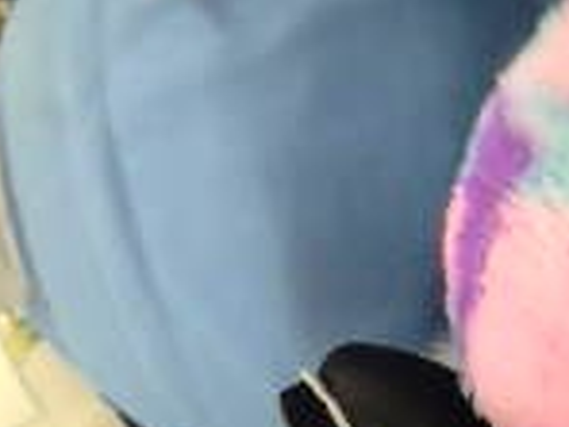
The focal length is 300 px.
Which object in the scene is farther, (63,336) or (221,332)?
(63,336)

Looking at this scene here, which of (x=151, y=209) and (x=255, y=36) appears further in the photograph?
(x=151, y=209)

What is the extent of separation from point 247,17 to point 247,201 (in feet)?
0.190

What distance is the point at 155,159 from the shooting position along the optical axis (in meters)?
0.111

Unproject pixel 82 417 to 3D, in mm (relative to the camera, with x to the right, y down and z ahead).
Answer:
(-2018, 2187, 2304)

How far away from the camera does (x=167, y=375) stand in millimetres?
162

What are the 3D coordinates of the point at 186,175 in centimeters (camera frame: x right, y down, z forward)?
(-3.6, -1.4, 10.5)

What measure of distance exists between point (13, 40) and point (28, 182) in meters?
0.157

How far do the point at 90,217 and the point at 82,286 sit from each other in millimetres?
77

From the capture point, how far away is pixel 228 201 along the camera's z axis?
9.9cm

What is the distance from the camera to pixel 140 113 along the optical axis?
0.110 meters

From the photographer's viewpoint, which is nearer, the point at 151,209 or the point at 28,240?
the point at 151,209

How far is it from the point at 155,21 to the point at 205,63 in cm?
3.4

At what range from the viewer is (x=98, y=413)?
8.002ft

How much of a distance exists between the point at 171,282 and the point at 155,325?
4.0 cm

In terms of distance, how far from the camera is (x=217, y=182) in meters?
0.099

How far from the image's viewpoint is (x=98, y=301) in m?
0.185

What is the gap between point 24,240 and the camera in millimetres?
291

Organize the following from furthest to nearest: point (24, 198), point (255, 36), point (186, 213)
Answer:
point (24, 198) > point (186, 213) > point (255, 36)

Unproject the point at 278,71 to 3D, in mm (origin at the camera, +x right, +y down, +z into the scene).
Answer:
(-1, -40, 78)

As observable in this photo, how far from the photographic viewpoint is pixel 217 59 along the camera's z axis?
0.086 meters

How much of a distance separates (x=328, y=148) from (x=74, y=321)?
0.961 ft

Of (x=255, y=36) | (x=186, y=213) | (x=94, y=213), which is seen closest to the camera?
(x=255, y=36)
